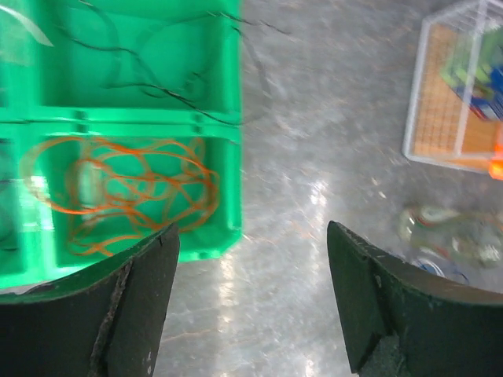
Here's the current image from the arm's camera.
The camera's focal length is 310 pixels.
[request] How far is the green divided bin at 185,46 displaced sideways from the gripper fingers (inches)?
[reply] 2.8 to the left
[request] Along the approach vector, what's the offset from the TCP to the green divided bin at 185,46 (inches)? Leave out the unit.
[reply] 9.4
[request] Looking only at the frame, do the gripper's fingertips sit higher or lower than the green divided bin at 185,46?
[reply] lower
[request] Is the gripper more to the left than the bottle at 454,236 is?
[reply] yes
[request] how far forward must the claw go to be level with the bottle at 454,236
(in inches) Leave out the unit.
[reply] 4.8
